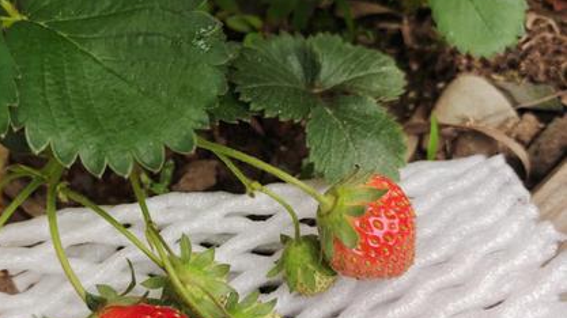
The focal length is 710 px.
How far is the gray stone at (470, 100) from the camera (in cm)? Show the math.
Edge pixels: (432, 112), (517, 114)
Physical size ~ 2.8 cm
Size in the image = sqrt((517 - 432)**2 + (114 - 112)**2) = 85 px
Distance = focal length * physical size / size in the image = 710 * 2.8 / 85 = 23.4 cm
